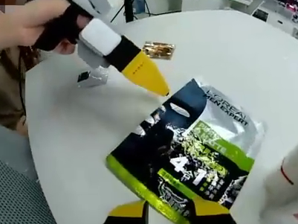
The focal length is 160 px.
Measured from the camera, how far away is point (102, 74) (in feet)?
0.819

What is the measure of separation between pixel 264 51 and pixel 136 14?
373.1 centimetres

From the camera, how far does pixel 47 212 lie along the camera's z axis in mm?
109

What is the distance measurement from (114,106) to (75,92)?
0.271ft

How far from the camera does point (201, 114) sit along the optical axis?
0.539ft

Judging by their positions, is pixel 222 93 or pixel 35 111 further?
pixel 35 111

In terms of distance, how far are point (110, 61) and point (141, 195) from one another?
0.119 m

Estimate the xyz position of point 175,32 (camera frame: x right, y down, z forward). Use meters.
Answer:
(0.060, -0.209, 0.367)

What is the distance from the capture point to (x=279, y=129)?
150mm

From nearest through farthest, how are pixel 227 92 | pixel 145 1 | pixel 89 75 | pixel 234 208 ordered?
pixel 234 208, pixel 227 92, pixel 89 75, pixel 145 1

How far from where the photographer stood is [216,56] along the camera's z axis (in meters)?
0.273

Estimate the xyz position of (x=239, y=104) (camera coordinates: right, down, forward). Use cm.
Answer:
(11.8, -1.3, 18.2)

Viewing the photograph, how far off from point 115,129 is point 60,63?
25.8 cm

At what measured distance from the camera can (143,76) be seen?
0.462ft

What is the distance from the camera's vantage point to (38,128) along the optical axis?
0.184m

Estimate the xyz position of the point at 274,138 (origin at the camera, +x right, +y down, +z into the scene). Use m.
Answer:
(0.150, 0.027, 0.142)

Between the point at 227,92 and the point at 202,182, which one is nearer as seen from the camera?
the point at 202,182

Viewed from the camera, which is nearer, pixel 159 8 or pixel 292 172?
pixel 292 172

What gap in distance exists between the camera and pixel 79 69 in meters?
0.273

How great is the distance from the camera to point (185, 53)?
28.0 centimetres

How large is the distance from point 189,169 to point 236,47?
1.077 feet

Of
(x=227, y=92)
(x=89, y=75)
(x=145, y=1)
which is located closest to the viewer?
(x=227, y=92)

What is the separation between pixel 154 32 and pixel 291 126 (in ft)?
1.189
